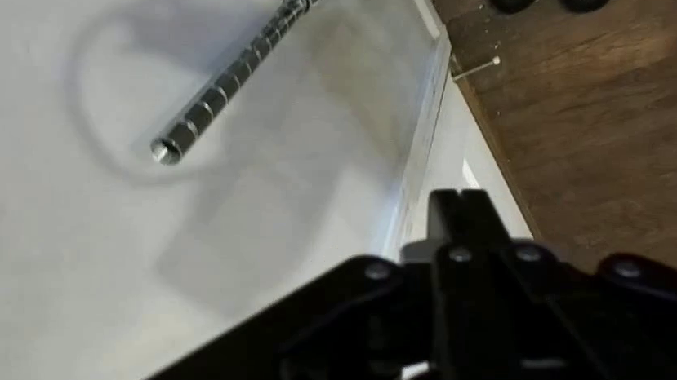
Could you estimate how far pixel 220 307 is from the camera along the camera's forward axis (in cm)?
45.1

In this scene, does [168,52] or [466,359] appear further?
[168,52]

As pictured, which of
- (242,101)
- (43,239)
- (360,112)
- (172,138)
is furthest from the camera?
(360,112)

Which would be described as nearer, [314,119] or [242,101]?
[242,101]

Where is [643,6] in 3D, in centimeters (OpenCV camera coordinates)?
(58.4, -35.1, 112.5)

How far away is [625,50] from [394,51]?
0.549m

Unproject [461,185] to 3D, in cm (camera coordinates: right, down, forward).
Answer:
(22.4, -0.8, 108.0)

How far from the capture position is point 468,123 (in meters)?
1.260

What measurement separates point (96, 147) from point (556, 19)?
103.2 centimetres

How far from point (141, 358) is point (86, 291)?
56 millimetres

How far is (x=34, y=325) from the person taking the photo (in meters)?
0.327

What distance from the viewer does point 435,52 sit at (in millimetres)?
1126

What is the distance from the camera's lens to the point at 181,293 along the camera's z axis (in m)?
0.421

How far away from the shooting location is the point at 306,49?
2.260 ft

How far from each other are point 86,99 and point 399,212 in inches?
18.05

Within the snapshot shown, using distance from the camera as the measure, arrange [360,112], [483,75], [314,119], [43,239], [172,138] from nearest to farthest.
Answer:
[43,239], [172,138], [314,119], [360,112], [483,75]

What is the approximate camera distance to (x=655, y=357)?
0.291 feet

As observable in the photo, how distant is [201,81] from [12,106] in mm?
177

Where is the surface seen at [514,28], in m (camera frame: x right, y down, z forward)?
(0.358, -0.331, 1.207)

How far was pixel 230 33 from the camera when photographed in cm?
56.1

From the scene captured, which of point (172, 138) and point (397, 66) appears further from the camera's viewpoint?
point (397, 66)

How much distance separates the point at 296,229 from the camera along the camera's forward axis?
0.567 m

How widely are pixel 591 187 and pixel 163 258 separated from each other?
47.87 inches
